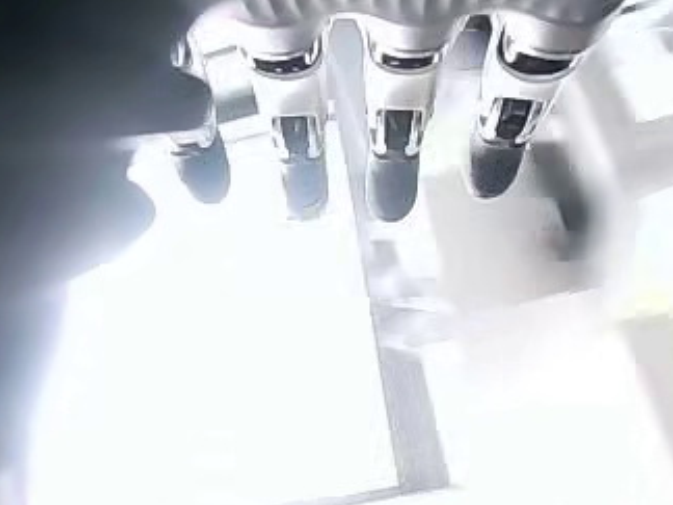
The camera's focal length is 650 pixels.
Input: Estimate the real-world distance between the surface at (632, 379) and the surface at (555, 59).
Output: 250 mm
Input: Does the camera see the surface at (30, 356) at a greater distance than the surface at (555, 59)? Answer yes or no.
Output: No
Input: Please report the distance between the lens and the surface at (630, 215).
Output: 514 mm
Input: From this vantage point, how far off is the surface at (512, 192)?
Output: 705 mm
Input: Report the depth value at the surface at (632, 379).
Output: 346 mm
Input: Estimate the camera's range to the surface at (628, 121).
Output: 522 mm
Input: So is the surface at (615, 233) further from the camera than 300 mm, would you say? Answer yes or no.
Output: Yes
